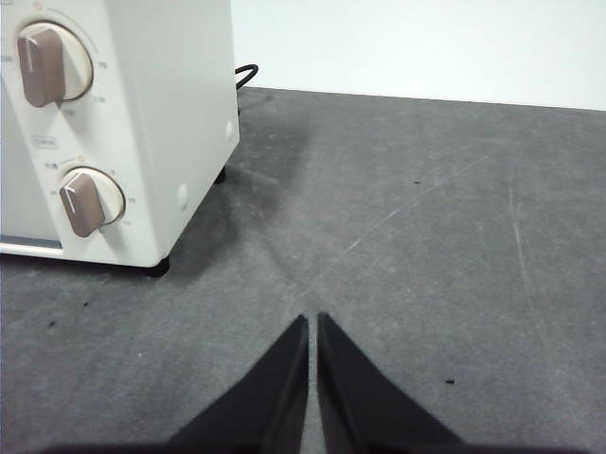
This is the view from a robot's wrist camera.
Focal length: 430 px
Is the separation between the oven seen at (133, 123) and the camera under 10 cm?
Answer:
no
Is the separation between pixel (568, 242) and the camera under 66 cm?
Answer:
yes
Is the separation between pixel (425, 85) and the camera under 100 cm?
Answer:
yes
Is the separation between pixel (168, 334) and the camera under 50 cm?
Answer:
yes
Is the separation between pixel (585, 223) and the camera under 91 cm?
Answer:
yes
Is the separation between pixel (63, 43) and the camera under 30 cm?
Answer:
yes
